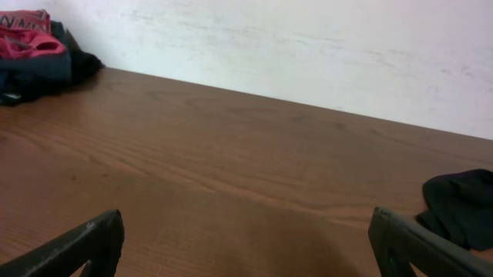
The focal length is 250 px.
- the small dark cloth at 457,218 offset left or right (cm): right: 27.6
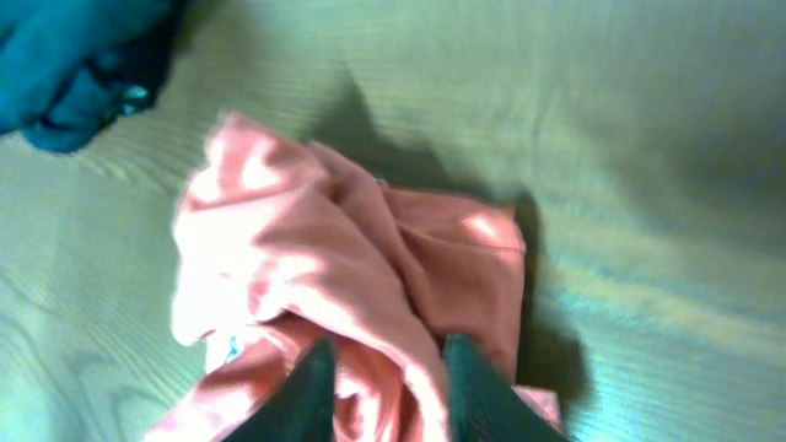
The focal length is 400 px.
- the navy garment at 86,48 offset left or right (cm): left: 27.2
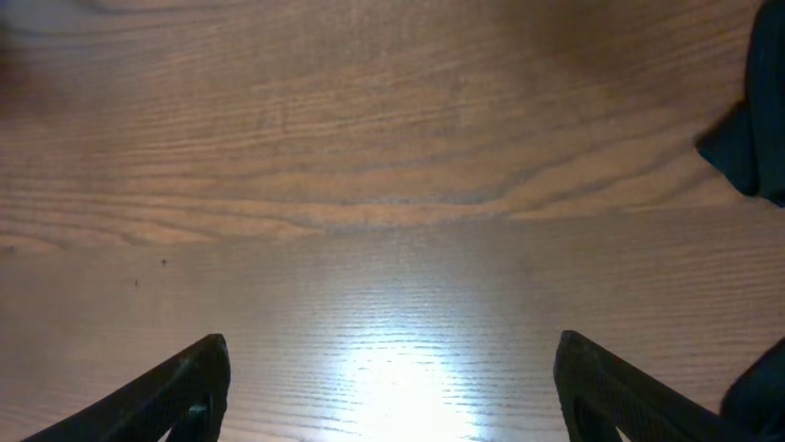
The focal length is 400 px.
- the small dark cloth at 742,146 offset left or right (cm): right: 21.4
